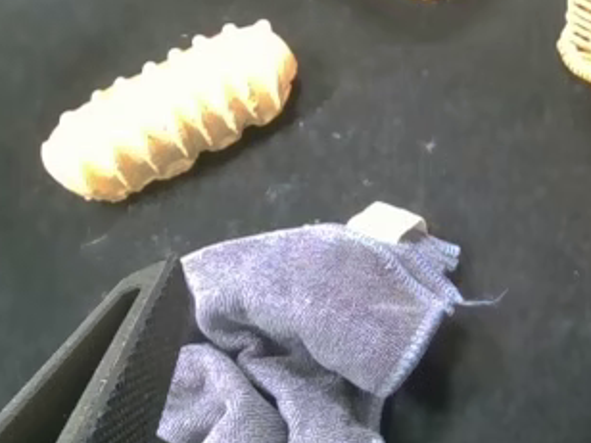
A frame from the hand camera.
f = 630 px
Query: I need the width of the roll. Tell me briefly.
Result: Roughly 6.0 cm.
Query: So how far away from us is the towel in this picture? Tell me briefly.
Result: 24.4 cm, roughly.
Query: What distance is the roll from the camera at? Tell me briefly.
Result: Estimated at 32.4 cm.
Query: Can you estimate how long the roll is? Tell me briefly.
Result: 14.5 cm end to end.
